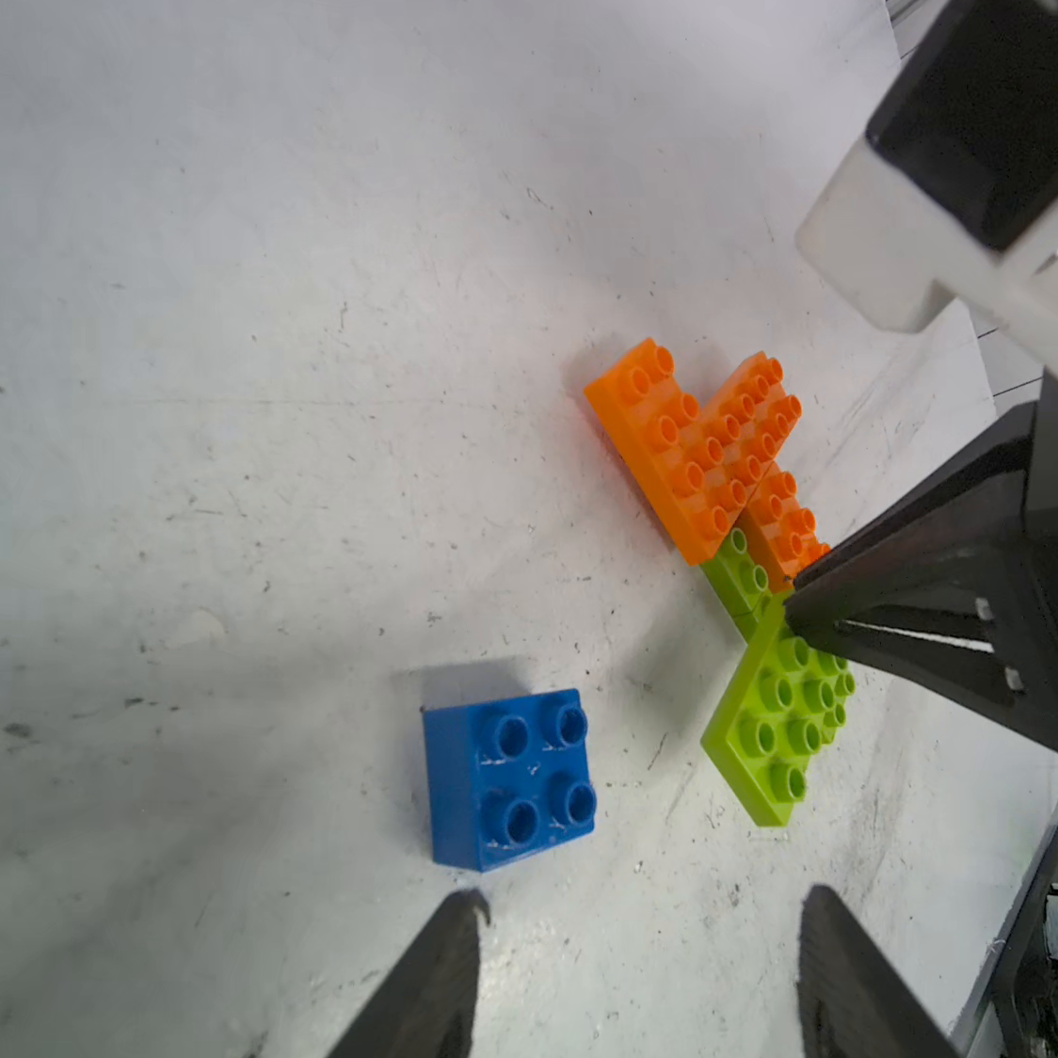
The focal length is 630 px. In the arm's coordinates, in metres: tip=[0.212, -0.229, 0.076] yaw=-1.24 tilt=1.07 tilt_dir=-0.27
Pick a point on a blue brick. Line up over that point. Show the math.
Blue brick: pixel (509, 779)
Spot straight below the gripper: (408, 877)
Gap right in the picture: about 0.011 m
Gap up in the picture: about 0.019 m
Picture right, in the arm's axes = (cos(yaw), sin(yaw)) = (cos(-1.24), sin(-1.24)) = (0.325, -0.946)
Picture up, in the arm's axes = (-sin(yaw), cos(yaw)) = (0.946, 0.325)
Move = gap right * picture right + gap up * picture up = 0.011 * (0.325, -0.946) + 0.019 * (0.946, 0.325) = (0.022, -0.004) m
Target = tip + move = (0.212, -0.229) + (0.022, -0.004) = (0.234, -0.233) m
Length of the move = sqrt(0.022^2 + (-0.004)^2) = 0.022 m
Already lined up (within 0.02 m)? 0.022 >= 0.02, so no
